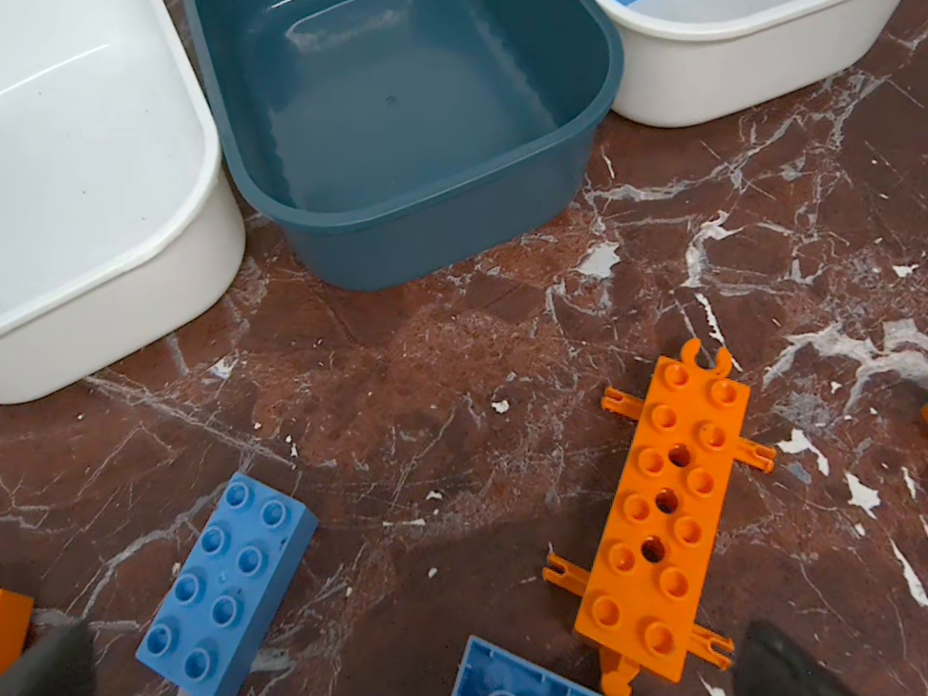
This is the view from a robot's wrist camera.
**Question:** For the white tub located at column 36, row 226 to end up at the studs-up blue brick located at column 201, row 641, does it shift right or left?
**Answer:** Right.

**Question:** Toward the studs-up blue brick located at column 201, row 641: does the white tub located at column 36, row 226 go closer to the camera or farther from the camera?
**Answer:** Closer.

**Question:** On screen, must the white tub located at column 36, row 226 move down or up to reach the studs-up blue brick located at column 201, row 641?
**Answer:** Down.

